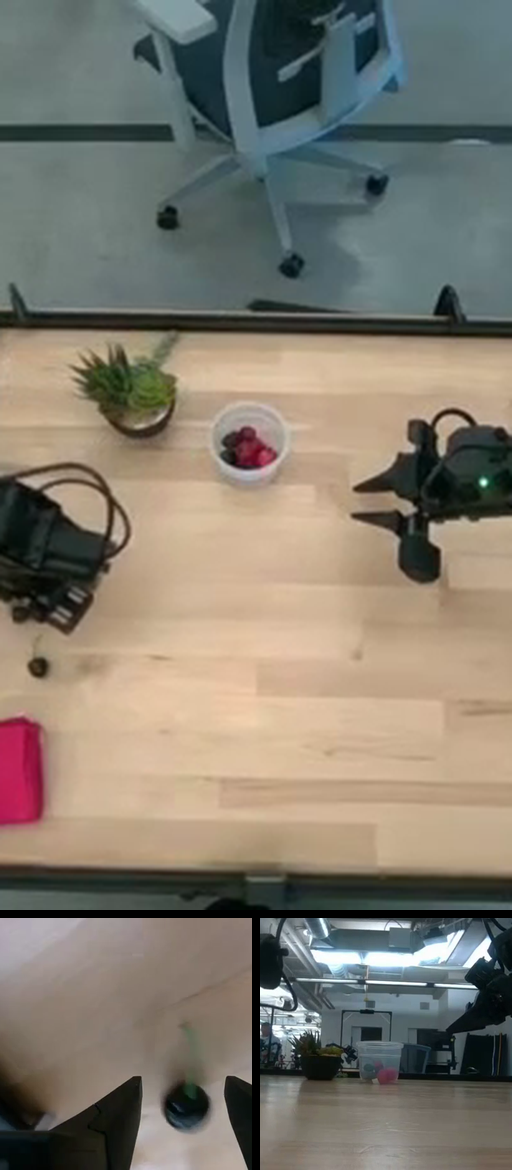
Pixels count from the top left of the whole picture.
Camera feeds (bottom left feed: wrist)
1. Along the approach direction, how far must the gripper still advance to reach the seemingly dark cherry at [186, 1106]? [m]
0.005 m
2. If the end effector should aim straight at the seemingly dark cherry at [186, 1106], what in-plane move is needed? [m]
right by 0.006 m, down by 0.015 m
